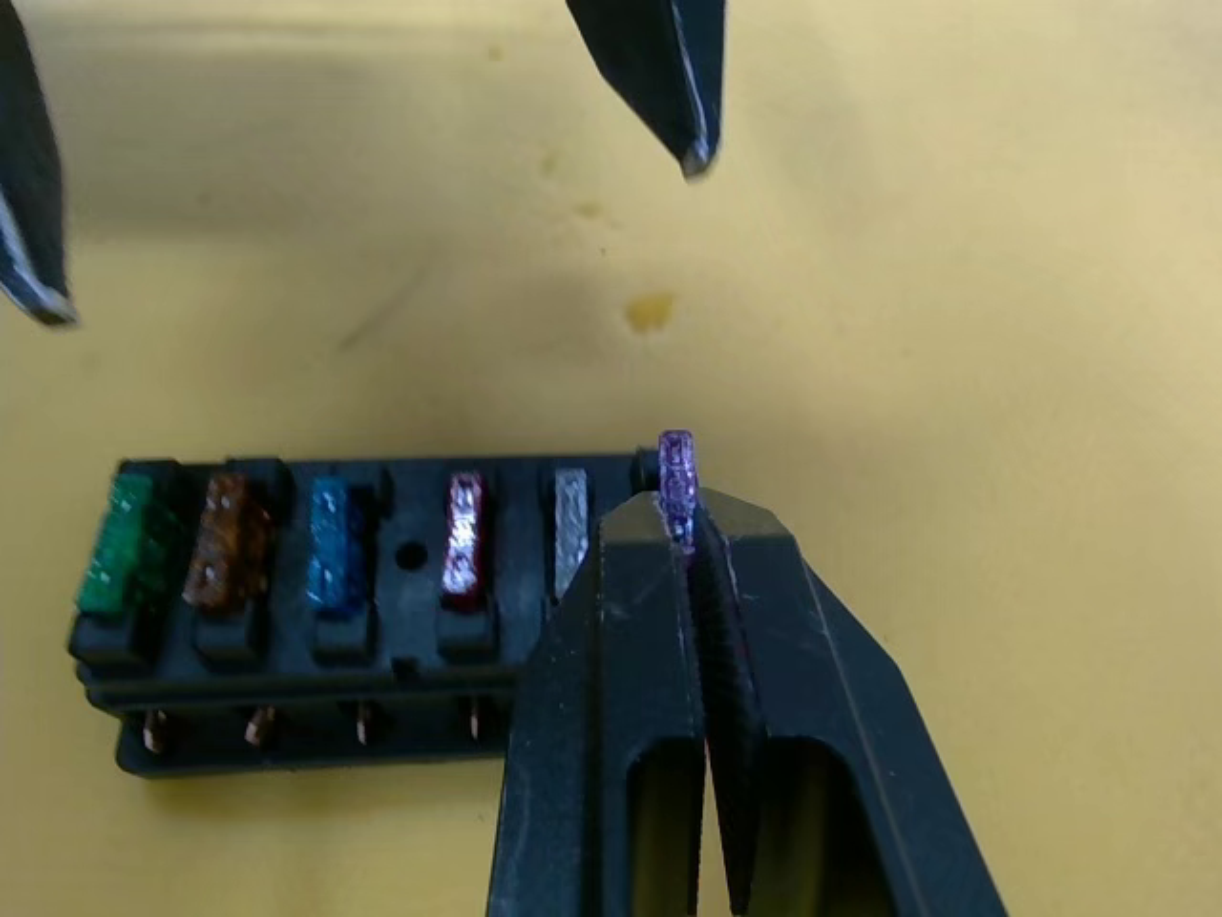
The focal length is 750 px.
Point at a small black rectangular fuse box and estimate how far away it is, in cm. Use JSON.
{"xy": [270, 621], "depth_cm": 10.3}
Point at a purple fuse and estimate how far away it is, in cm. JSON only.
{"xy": [676, 447], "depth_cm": 10.6}
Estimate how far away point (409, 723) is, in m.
0.113
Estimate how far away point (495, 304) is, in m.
0.169
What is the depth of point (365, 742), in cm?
11.1
